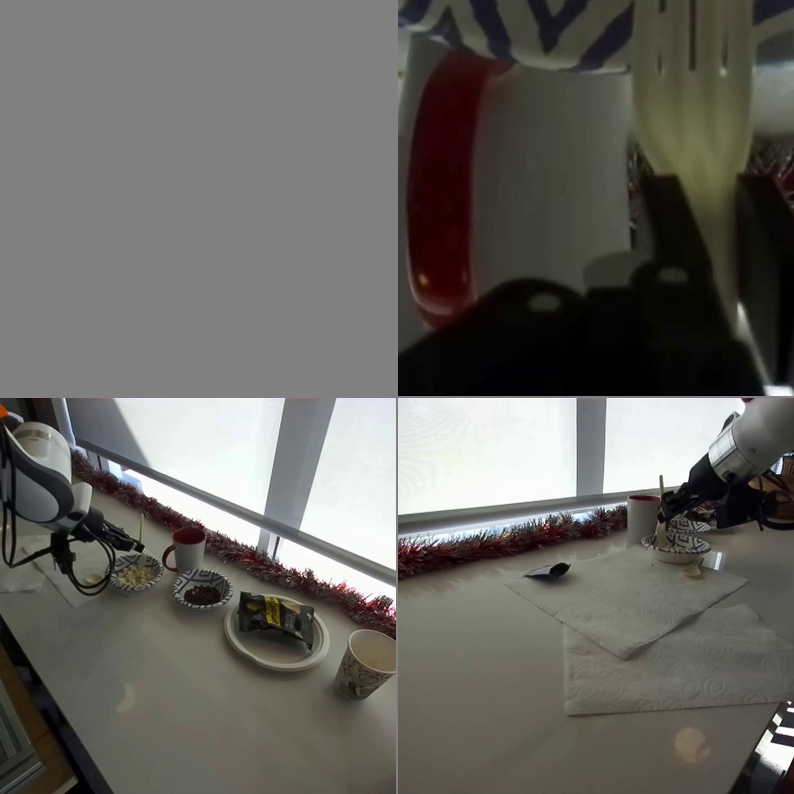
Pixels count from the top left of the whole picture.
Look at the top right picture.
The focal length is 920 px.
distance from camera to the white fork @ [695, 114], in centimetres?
Approx. 17.3 centimetres
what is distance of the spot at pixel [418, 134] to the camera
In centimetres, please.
Approx. 21.3 centimetres
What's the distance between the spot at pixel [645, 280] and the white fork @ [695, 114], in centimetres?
Approx. 5.4 centimetres
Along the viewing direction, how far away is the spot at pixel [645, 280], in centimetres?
Approx. 12.8 centimetres
